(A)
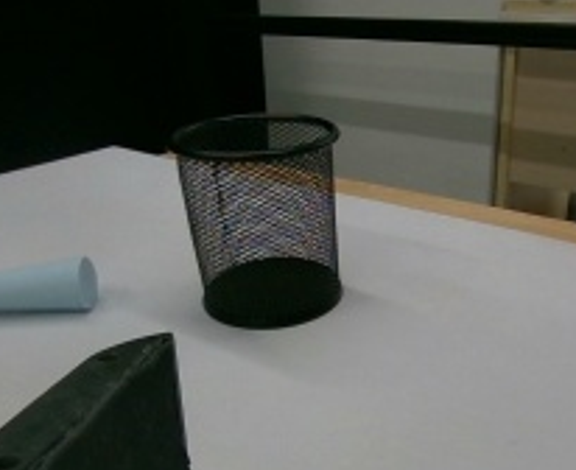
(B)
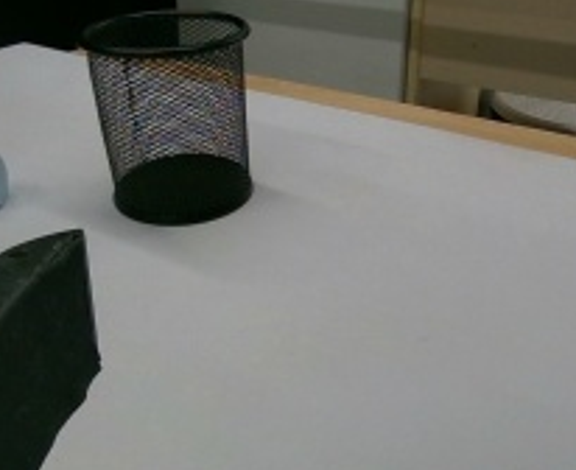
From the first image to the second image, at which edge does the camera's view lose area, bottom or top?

Top.

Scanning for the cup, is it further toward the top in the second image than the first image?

Yes.

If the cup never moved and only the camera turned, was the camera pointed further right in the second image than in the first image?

Yes.

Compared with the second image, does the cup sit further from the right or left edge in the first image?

Left.

